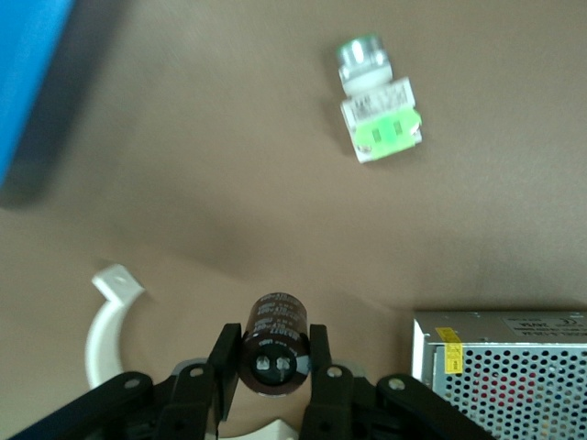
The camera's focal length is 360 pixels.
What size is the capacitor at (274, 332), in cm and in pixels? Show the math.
Actual size: about 4.8 cm
Edges: (274, 292), (274, 395)
Size in the image = 395 - 292 = 103 px
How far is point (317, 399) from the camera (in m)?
0.099
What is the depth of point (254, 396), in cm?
27.8
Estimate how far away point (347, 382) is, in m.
0.113
